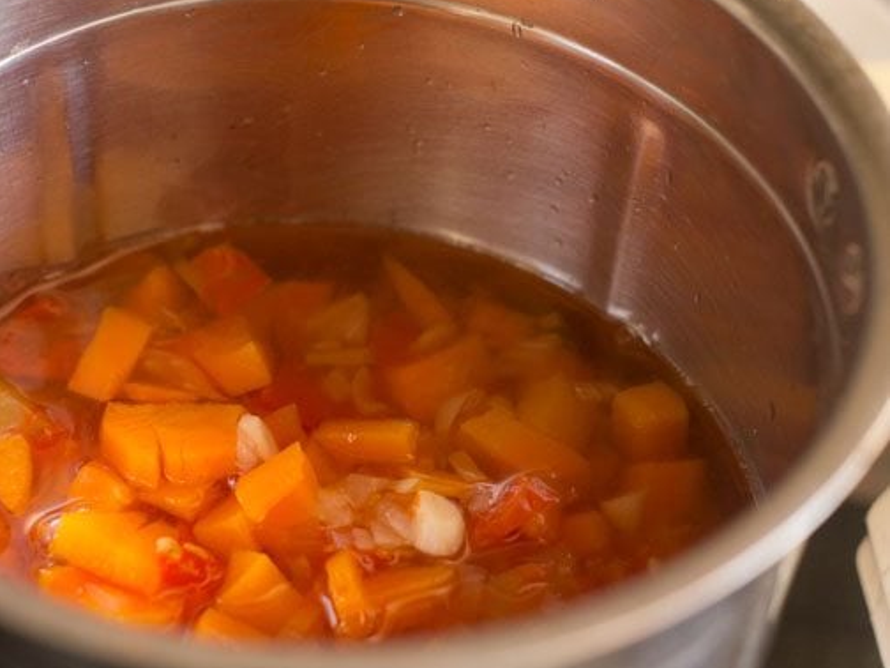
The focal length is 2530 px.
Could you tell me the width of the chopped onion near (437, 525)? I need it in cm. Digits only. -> 0.9
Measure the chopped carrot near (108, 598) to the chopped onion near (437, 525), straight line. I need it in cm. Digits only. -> 5.3
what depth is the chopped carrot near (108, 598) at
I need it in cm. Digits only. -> 38.1
